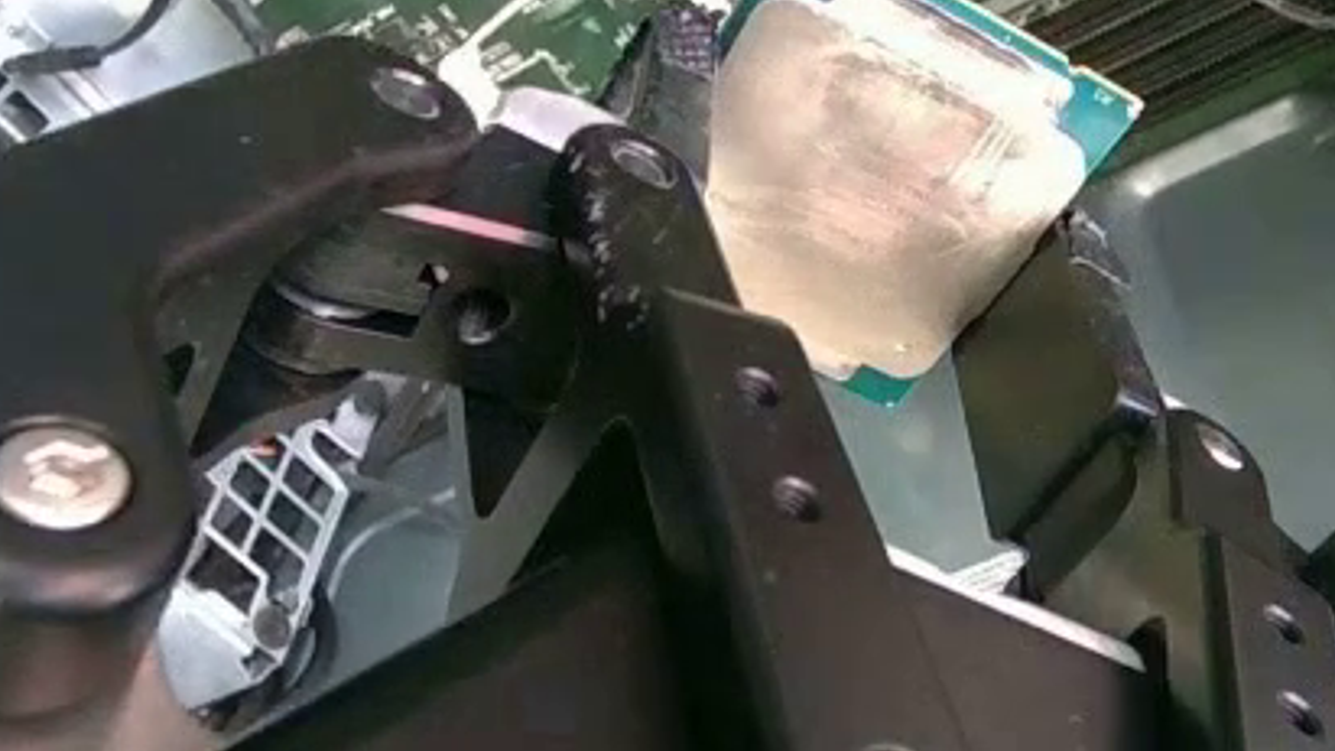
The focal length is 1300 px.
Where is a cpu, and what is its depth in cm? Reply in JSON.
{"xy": [898, 180], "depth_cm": 14.3}
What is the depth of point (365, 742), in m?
0.059
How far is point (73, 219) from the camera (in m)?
0.075
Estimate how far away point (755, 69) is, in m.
0.137
